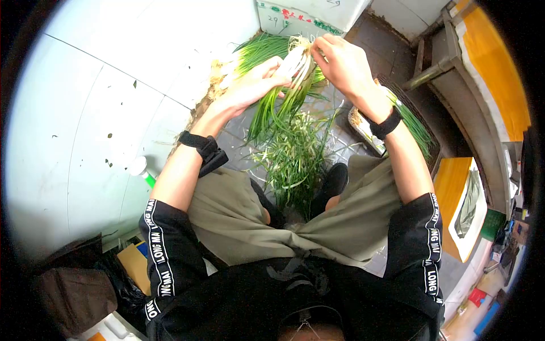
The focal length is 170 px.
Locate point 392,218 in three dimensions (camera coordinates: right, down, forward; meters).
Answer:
(0.255, 0.100, 0.286)

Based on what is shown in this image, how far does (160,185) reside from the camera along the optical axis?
0.245 meters

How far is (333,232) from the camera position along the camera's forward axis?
0.396m

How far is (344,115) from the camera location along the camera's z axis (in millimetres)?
773

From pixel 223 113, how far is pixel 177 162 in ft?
0.353

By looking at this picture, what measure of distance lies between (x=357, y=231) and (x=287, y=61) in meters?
0.409

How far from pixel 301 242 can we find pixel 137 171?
1.882 ft

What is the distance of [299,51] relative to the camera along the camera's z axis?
0.264m

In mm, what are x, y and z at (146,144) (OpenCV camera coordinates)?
(-490, -100, 552)

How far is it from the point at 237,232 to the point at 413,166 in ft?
1.195

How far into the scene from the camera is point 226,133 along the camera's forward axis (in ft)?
2.579

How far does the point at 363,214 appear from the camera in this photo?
1.192 ft

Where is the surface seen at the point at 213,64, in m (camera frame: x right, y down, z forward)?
(-0.249, -0.462, 0.632)

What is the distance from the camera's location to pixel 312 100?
76.0 centimetres

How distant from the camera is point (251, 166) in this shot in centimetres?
78.9

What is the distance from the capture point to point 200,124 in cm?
25.9
